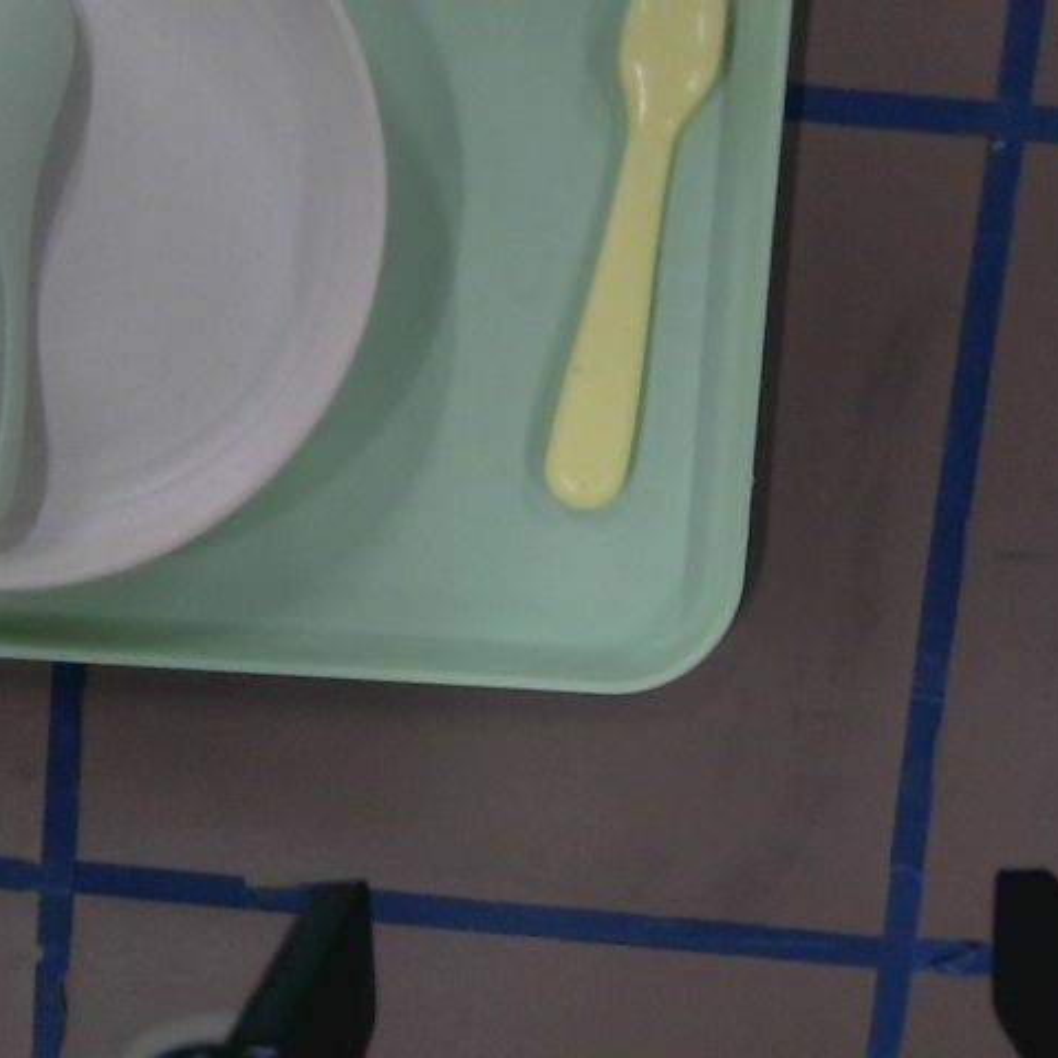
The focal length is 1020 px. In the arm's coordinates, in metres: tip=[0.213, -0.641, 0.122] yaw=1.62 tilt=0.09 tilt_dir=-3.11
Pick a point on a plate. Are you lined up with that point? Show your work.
Plate: at (210, 236)
Going straight down, the gripper lands at: (646, 729)
Gap right in the image ≈ -0.114 m
Gap up in the image ≈ 0.139 m
Image right, in the arm's axes = (cos(yaw), sin(yaw)) = (cos(1.62), sin(1.62)) = (-0.049, 0.999)
Image up, in the arm's axes = (-sin(yaw), cos(yaw)) = (-0.999, -0.049)
Move = gap right · image right + gap up · image up = -0.114 · (-0.049, 0.999) + 0.139 · (-0.999, -0.049) = (-0.133, -0.121) m
Target = tip + move = (0.213, -0.641) + (-0.133, -0.121) = (0.080, -0.762) m
Distance to move = √((-0.133)² + (-0.121)²) = 0.180 m
Lined up (within 0.02 m)? 0.180 ≥ 0.02, so no
